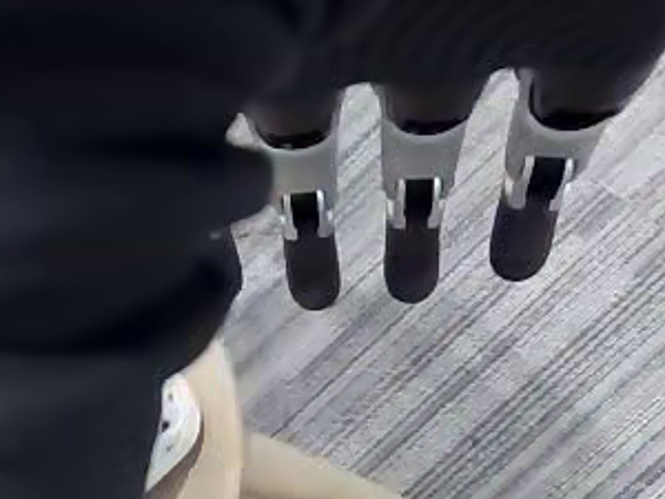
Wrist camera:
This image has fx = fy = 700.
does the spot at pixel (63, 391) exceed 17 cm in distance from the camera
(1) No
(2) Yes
(1)
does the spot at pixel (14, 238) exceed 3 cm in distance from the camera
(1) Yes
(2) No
(1)
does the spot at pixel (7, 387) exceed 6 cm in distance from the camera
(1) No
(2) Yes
(2)
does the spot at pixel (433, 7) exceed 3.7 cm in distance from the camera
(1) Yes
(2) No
(1)
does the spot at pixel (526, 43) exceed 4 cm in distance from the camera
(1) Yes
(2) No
(1)
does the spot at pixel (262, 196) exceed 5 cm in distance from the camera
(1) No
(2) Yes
(2)
